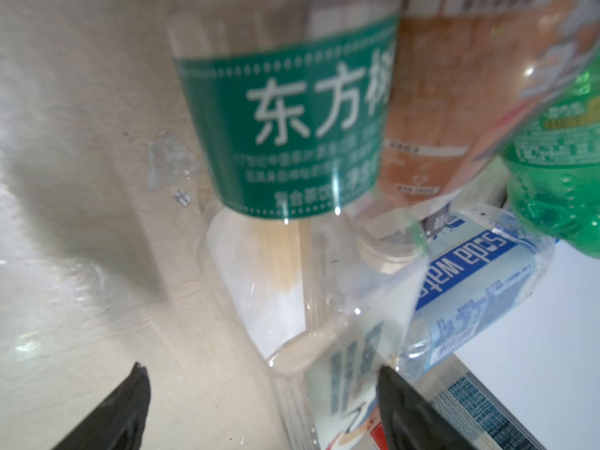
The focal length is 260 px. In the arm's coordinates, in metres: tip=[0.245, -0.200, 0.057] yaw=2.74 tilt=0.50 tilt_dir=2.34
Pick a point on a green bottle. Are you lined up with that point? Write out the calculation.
Green bottle: at (566, 154)
Going straight down, the gripper lands at: (218, 291)
Error right in the picture: about 0.118 m
Error up in the picture: about 0.061 m
Picture right, in the arm's axes = (cos(yaw), sin(yaw)) = (cos(2.74), sin(2.74)) = (-0.920, 0.391)
Picture up, in the arm's axes = (-sin(yaw), cos(yaw)) = (-0.391, -0.920)
Move = error right * picture right + error up * picture up = 0.118 * (-0.920, 0.391) + 0.061 * (-0.391, -0.920) = (-0.132, -0.010) m
Target = tip + move = (0.245, -0.200) + (-0.132, -0.010) = (0.113, -0.210) m
Length of the move = sqrt((-0.132)^2 + (-0.010)^2) = 0.132 m
Lined up (within 0.02 m)? 0.132 >= 0.02, so no
